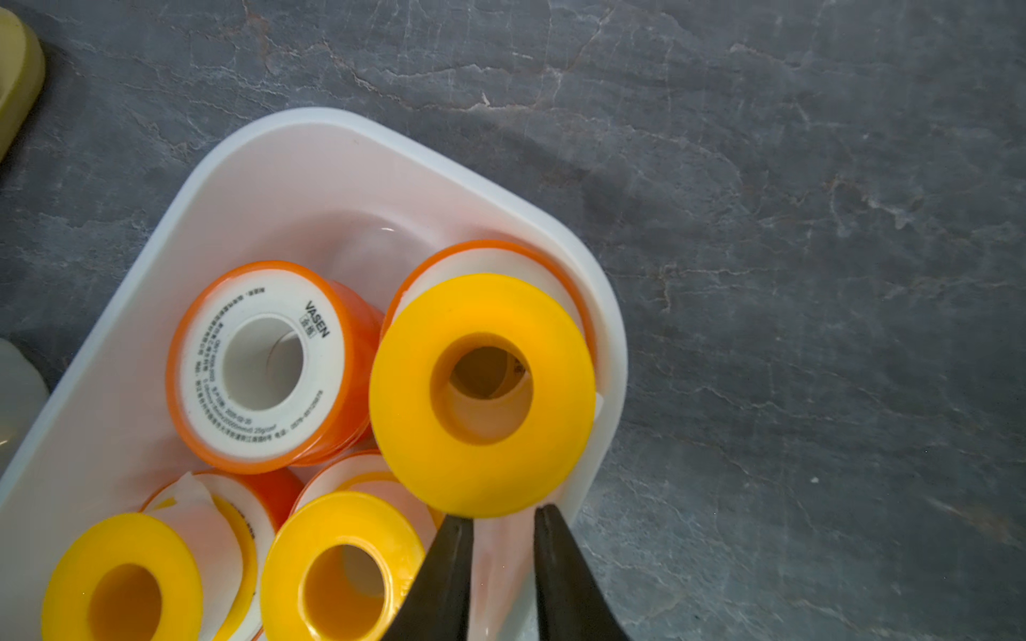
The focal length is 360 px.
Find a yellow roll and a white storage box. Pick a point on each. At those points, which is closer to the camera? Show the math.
Yellow roll: pixel (479, 475), depth ~ 8.7 cm
White storage box: pixel (315, 190), depth ~ 15.6 cm
Depths: 8.7 < 15.6
Closer to the camera: yellow roll
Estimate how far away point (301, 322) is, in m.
0.13
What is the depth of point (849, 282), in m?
0.16
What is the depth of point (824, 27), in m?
0.18
